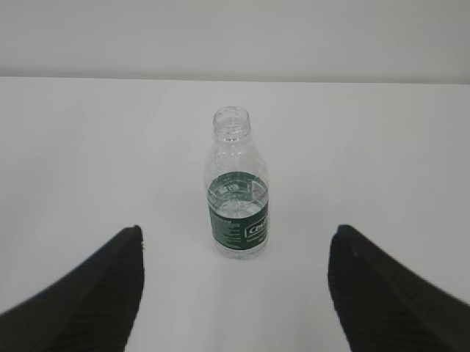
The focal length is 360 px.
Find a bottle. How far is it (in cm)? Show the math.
Pixel: (236, 179)
Opposite edges: (205, 183), (267, 182)
Apparent size = √((267 − 205)² + (183 − 182)²) = 62 px
True size ≈ 5.6 cm
Distance = focal length × true size ÷ apparent size = 360 × 5.6 ÷ 62 = 32.5 cm
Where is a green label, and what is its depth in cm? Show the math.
Pixel: (237, 194)
Opposite edges: (209, 210), (267, 210)
Apparent size = 267 − 209 = 58 px
True size ≈ 5.4 cm
Distance = focal length × true size ÷ apparent size = 360 × 5.4 ÷ 58 = 33.5 cm
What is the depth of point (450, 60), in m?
0.587
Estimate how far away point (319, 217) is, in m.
0.408
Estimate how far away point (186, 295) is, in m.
0.356
